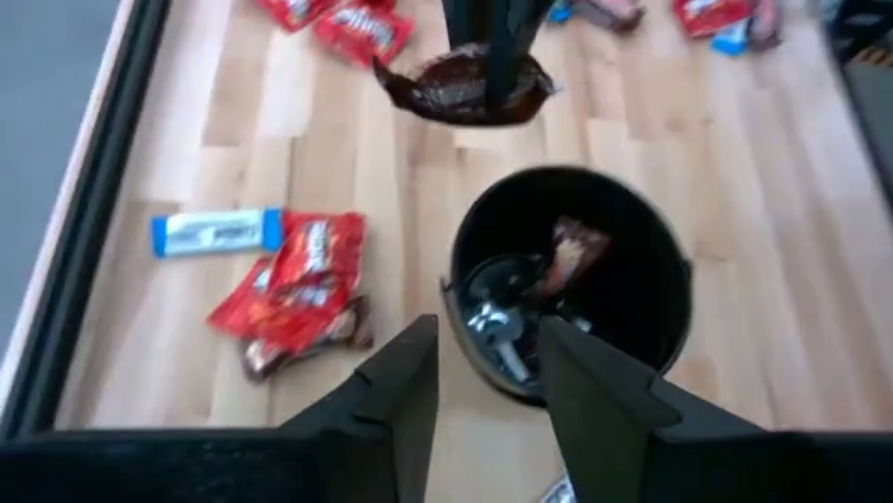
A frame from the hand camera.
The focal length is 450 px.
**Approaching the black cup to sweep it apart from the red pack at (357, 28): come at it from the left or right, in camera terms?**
Left.

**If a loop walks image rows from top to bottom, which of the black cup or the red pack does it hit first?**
The red pack.

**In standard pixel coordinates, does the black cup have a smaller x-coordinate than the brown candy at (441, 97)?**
No.

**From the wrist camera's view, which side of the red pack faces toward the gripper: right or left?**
Right.

